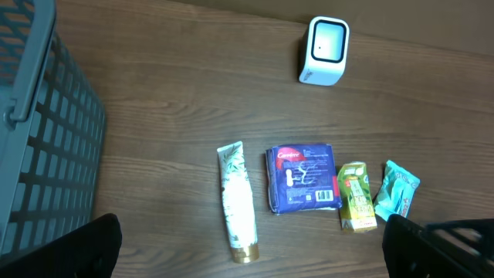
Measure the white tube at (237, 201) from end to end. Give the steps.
True size ≈ 20.9 cm
Edge pixels: (231, 144), (244, 263)
Apparent size = √((244 − 231)² + (263 − 144)²) = 120 px
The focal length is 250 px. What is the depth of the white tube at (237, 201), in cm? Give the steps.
Depth = focal length × true size ÷ apparent size = 250 × 20.9 ÷ 120 = 43.5 cm
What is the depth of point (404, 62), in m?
0.638
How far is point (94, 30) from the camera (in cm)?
53.7
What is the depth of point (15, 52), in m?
0.355
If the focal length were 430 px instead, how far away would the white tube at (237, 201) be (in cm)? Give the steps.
Depth = focal length × true size ÷ apparent size = 430 × 20.9 ÷ 120 = 74.9 cm
